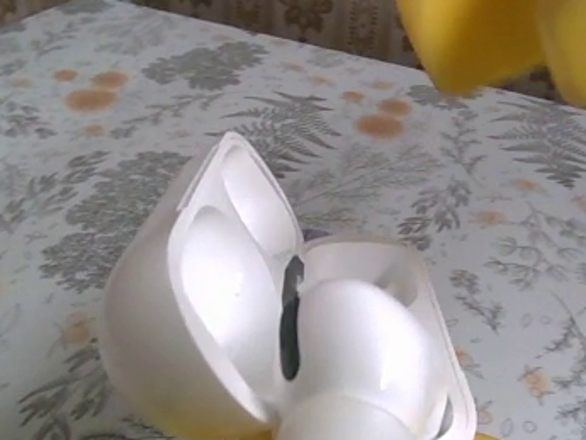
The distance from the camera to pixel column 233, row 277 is 0.070 m.
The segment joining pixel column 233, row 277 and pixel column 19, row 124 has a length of 0.502 m.
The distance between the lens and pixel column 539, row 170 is 0.502 m.
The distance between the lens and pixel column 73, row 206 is 0.441 m.
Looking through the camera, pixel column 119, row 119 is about 0.539 m away.
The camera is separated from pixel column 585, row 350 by 0.347 m.
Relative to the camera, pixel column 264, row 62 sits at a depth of 0.648 m.
